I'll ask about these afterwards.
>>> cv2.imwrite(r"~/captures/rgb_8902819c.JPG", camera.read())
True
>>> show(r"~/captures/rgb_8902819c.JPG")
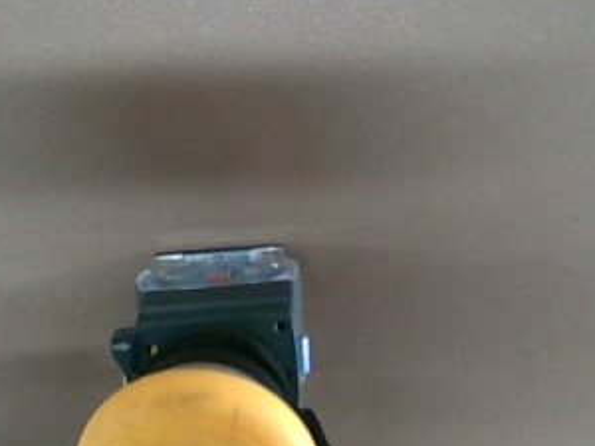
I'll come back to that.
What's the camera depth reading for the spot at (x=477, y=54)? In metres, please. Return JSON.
{"value_m": 0.183}
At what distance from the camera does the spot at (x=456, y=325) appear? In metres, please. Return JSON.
{"value_m": 0.201}
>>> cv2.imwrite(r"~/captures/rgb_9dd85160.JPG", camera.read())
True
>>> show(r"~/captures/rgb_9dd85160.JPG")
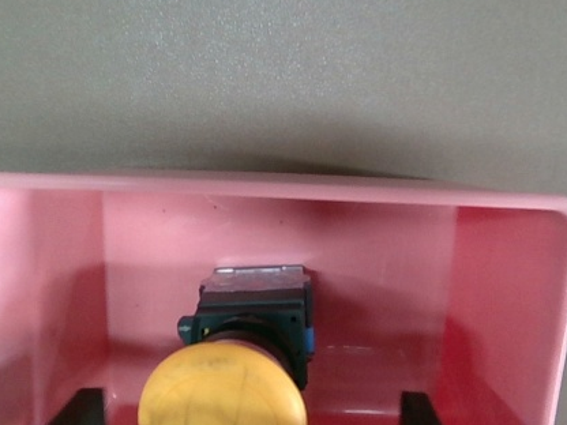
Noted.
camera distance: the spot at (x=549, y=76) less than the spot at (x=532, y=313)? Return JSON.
{"value": false}
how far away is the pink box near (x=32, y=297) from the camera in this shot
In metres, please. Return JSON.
{"value_m": 0.145}
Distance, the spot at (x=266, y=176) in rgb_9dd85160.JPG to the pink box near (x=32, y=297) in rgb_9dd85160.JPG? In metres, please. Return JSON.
{"value_m": 0.076}
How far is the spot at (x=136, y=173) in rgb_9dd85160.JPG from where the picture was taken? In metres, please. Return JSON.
{"value_m": 0.169}
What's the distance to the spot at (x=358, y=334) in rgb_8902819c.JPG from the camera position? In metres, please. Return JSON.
{"value_m": 0.200}
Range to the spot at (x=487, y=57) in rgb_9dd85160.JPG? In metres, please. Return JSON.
{"value_m": 0.179}
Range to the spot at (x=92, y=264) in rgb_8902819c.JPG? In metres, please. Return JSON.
{"value_m": 0.192}
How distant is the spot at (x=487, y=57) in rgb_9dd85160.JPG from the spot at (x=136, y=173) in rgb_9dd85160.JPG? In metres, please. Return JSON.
{"value_m": 0.124}
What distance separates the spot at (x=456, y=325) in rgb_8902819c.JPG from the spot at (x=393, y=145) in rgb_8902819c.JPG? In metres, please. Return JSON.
{"value_m": 0.050}
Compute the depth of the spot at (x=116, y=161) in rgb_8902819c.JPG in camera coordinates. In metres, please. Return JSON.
{"value_m": 0.185}
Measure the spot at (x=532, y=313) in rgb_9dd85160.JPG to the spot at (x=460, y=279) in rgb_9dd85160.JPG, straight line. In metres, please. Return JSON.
{"value_m": 0.049}
